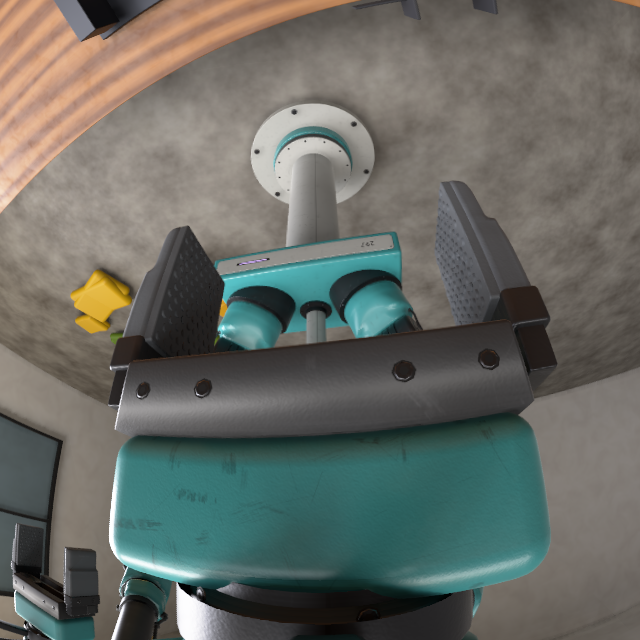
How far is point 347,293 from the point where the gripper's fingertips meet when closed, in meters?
0.655

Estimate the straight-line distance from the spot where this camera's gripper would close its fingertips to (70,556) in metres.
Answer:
0.354

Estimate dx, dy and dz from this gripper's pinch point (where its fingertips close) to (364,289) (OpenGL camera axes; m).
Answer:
(0.105, 0.038, -0.639)

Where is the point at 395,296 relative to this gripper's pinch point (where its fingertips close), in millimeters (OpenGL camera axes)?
(175, 21, -622)

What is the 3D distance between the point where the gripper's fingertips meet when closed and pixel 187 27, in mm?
542

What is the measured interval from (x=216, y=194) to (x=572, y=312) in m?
3.016

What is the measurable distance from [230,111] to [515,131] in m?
1.271

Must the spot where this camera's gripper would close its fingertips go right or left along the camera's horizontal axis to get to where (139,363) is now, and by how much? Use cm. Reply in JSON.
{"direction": "left", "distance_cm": 4.6}

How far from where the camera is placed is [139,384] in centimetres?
7.3

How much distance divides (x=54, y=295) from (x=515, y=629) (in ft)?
22.321

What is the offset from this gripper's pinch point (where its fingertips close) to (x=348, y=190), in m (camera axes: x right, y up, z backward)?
(0.134, 0.571, -1.337)

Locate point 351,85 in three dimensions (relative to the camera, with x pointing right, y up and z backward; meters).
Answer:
(0.123, 0.919, -1.072)

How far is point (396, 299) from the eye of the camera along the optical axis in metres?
0.743

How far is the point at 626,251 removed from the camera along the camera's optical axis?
1.736 meters

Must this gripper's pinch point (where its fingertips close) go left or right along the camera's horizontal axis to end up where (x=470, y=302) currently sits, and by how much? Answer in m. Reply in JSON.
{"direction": "right", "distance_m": 0.047}

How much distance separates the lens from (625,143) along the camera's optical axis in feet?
3.489

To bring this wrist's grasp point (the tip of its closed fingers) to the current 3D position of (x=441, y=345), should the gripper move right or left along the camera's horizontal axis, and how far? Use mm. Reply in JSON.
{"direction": "right", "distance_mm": 26}

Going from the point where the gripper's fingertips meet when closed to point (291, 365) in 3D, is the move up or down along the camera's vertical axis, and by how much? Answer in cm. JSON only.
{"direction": "down", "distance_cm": 4.2}

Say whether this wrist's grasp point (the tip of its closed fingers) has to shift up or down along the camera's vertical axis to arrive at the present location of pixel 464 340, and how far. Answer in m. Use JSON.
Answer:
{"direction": "down", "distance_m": 0.037}

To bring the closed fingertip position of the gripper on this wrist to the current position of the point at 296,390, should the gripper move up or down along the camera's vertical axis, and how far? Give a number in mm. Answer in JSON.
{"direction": "down", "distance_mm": 47}
